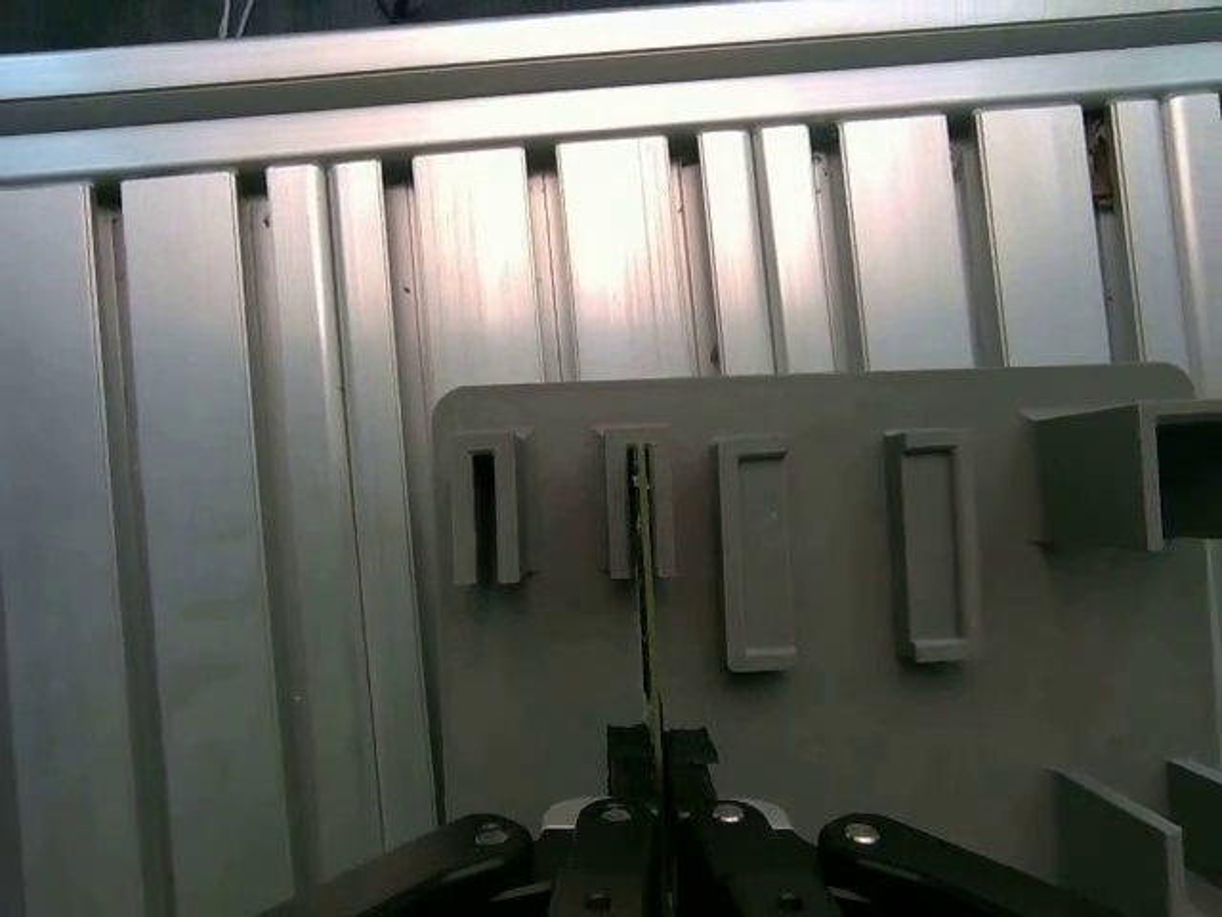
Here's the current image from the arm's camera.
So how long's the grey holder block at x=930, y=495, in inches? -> 2.3 inches.
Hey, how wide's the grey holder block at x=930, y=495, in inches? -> 0.8 inches.
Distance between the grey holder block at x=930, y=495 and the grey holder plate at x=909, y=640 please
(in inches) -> 1.5 inches.
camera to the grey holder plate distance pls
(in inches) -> 7.6 inches.
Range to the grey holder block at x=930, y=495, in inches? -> 7.6 inches.
